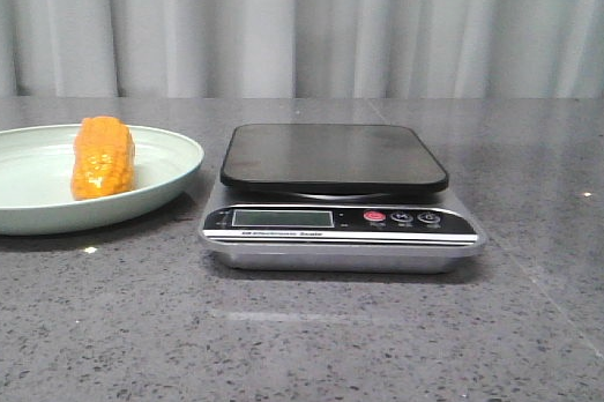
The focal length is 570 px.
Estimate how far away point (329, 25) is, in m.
0.803
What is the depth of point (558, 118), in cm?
76.9
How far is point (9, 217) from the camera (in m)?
0.304
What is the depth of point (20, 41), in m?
0.786
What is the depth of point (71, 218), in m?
0.310
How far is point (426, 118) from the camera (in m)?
0.831
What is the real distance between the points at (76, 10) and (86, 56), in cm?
5.5
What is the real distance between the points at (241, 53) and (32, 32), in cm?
29.1
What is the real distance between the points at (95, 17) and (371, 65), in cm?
36.1
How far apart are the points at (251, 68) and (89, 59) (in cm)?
21.3
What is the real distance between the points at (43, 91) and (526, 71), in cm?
69.0
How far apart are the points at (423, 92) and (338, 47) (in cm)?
13.6
